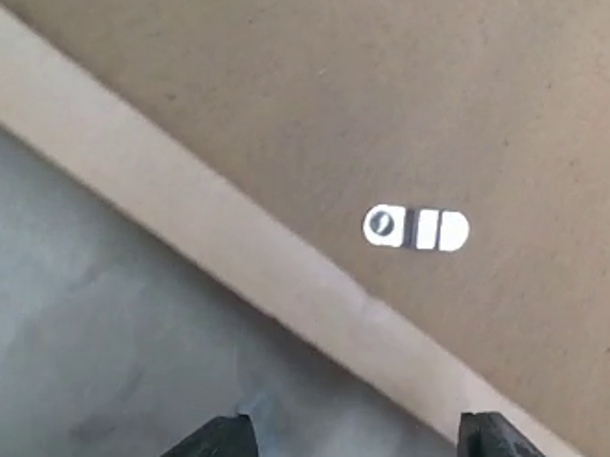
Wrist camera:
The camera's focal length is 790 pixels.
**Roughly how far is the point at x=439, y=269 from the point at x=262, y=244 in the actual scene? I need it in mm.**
44

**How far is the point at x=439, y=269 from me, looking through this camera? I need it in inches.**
6.5

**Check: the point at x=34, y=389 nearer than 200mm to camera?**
Yes

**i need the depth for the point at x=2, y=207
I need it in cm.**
14.5

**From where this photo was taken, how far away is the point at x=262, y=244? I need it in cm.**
13.9

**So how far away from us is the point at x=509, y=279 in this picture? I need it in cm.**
17.0

